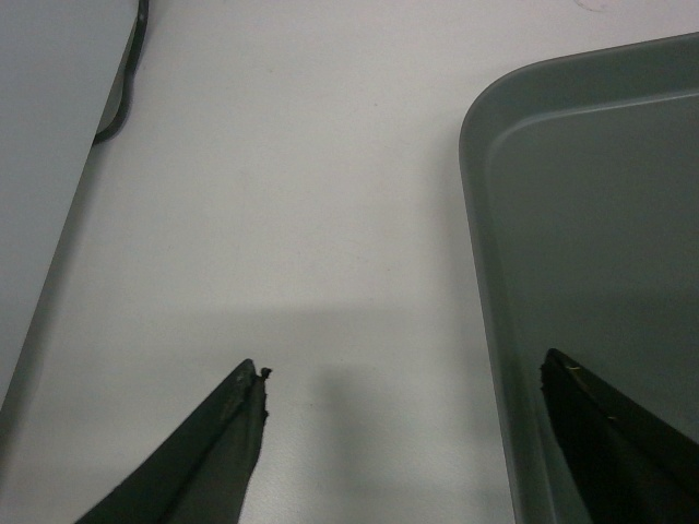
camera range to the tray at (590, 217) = 12.9cm
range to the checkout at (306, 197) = 16.4cm
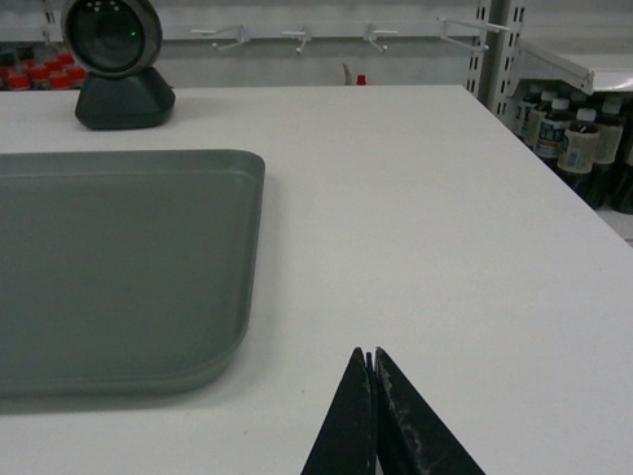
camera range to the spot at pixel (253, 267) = 28.5cm
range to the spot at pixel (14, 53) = 111.4cm
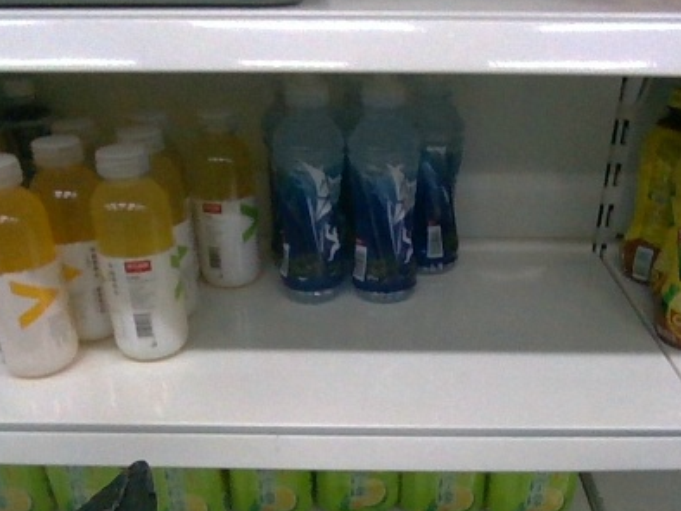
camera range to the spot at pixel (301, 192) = 68.4cm
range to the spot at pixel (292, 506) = 77.0cm
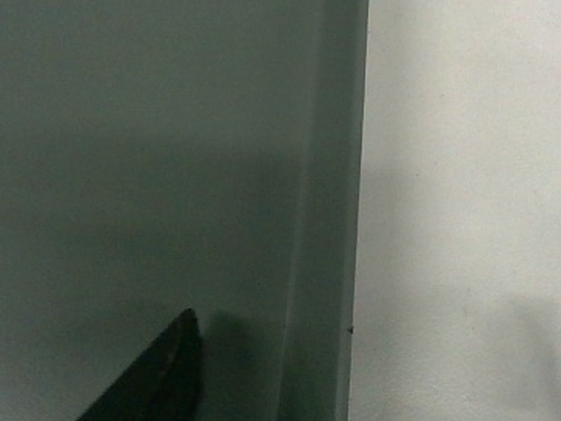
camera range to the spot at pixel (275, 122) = 12.4cm
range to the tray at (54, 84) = 12.7cm
